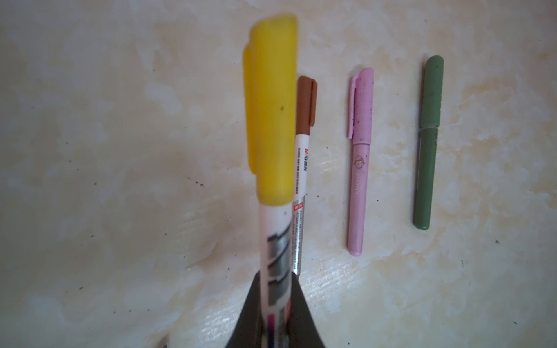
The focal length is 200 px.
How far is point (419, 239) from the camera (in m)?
0.169
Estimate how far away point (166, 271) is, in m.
0.129
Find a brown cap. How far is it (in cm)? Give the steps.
Pixel: (306, 83)
Endpoints: (304, 133), (307, 77)
Span in the image = √((307 - 304)² + (133 - 77)²) = 56 px
Real span ≈ 4.0 cm
Distance = focal length × real span / span in the image = 200 × 4.0 / 56 = 14.3 cm
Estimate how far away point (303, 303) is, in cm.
7.2
